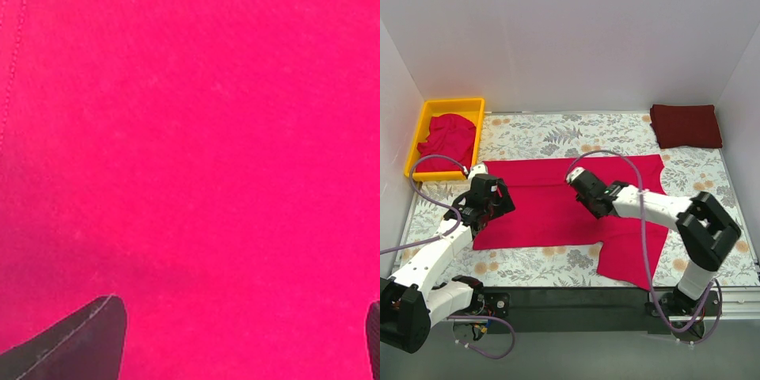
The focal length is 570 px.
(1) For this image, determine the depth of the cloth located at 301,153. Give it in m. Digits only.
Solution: 0.227
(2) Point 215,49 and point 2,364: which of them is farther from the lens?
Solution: point 215,49
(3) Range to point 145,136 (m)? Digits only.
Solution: 0.220
